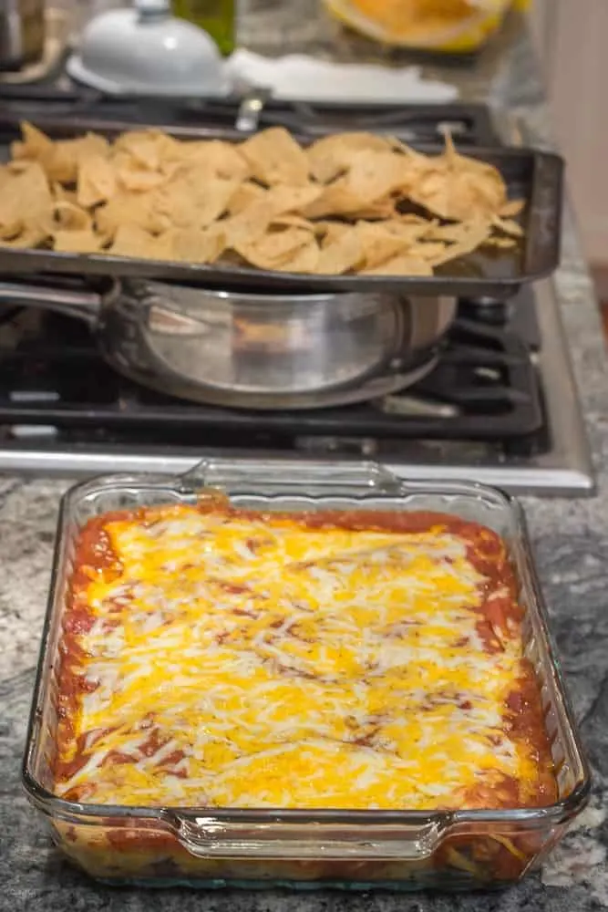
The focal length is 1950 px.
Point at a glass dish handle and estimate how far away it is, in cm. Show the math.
Pixel: (307, 841)
Endpoints: (176, 835), (441, 841)
Span in the image = sqrt((441 - 176)^2 + (841 - 835)^2) = 265 px
Real span: about 10.7 cm
Distance from the camera = focal length * real span / span in the image = 1950 * 10.7 / 265 = 78.7 cm
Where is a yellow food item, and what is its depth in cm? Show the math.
Pixel: (296, 666)
Endpoints: (63, 651), (533, 680)
Span in the image = sqrt((533 - 63)^2 + (680 - 651)^2) = 471 px
Real span: about 21.7 cm
Distance from the camera = focal length * real span / span in the image = 1950 * 21.7 / 471 = 89.8 cm
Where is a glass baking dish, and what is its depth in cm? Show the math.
Pixel: (305, 833)
Endpoints: (41, 673), (588, 778)
Span in the image = sqrt((588 - 41)^2 + (778 - 673)^2) = 557 px
Real span: about 23.4 cm
Distance from the camera = focal length * real span / span in the image = 1950 * 23.4 / 557 = 81.9 cm
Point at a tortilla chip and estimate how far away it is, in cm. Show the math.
Pixel: (266, 212)
Endpoints: (227, 235), (316, 187)
Span in the image = sqrt((316 - 227)^2 + (235 - 187)^2) = 101 px
Real span: about 6.3 cm
Distance from the camera = focal length * real span / span in the image = 1950 * 6.3 / 101 = 121.6 cm
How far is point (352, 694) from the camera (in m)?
0.882
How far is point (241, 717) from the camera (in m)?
0.862
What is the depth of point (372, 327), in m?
1.140
